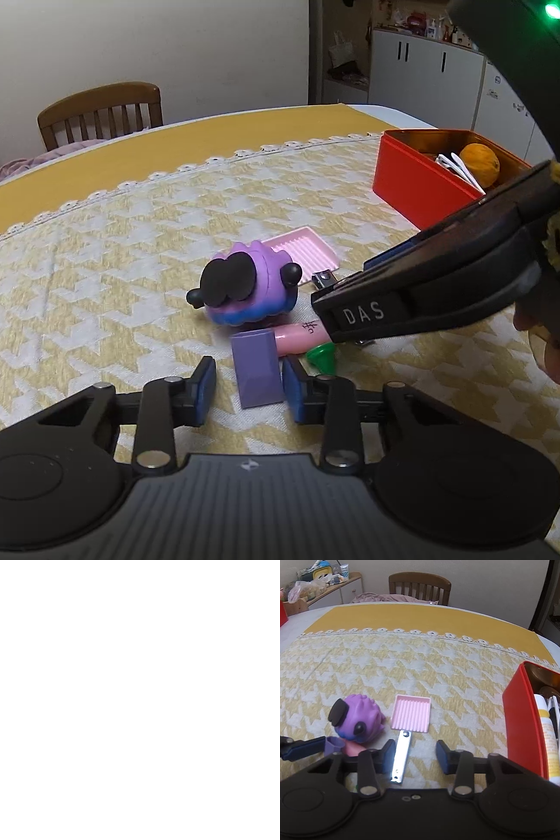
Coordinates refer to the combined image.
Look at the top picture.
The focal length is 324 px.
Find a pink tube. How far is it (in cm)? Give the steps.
Location: (297, 336)
Endpoints: (299, 323), (305, 352)
Size in the image = √((305 − 299)² + (352 − 323)²) = 30 px
Actual size ≈ 1.6 cm
Depth = focal length × actual size ÷ size in the image = 324 × 1.6 ÷ 30 = 17.3 cm
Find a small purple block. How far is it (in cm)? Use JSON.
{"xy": [257, 370], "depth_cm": 14.6}
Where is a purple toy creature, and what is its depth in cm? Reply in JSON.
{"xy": [243, 288], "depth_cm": 15.3}
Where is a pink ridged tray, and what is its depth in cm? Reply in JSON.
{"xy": [305, 252], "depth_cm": 23.0}
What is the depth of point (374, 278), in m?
0.09
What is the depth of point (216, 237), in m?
0.25
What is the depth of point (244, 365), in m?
0.15
